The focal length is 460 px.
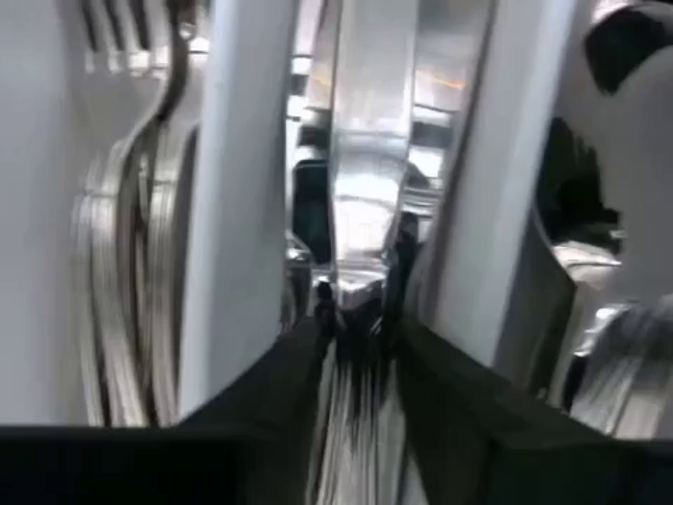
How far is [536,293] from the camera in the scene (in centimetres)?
10.7

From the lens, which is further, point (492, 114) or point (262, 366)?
point (492, 114)

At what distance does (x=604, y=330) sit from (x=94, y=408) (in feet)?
0.433

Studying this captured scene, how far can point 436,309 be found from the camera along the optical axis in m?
0.112

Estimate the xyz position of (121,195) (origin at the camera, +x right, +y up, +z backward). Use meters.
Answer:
(-0.055, 0.014, -0.113)

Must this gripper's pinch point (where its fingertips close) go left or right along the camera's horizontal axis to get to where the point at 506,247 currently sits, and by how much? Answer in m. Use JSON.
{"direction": "right", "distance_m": 0.029}

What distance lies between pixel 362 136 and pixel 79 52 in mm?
73

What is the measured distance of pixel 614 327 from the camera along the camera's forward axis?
4.13 inches

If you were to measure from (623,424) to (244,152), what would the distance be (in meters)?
0.107

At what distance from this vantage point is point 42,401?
4.69 inches

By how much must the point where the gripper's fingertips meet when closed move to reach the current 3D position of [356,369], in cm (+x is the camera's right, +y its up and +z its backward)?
(-0.1, -1.0, -0.5)

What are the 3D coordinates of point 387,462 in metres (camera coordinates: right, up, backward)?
(0.013, -0.055, -0.118)

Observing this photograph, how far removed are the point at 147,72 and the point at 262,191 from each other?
4.0 cm

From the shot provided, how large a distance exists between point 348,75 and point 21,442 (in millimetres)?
99

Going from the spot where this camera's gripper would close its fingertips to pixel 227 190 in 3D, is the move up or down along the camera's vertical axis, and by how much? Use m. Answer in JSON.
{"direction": "up", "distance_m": 0.033}

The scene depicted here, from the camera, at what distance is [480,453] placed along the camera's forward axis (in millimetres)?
65

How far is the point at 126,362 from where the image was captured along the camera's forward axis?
11.9 cm

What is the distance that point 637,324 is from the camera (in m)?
0.105

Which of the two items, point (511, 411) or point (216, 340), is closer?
point (511, 411)

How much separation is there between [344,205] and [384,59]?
1.41 inches

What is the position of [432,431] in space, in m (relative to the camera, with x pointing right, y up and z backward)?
(0.017, -0.032, -0.081)

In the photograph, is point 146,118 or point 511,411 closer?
point 511,411

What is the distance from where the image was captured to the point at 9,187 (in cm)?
10.1

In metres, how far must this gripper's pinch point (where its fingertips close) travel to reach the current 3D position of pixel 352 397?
0.019

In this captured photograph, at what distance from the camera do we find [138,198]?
113 millimetres
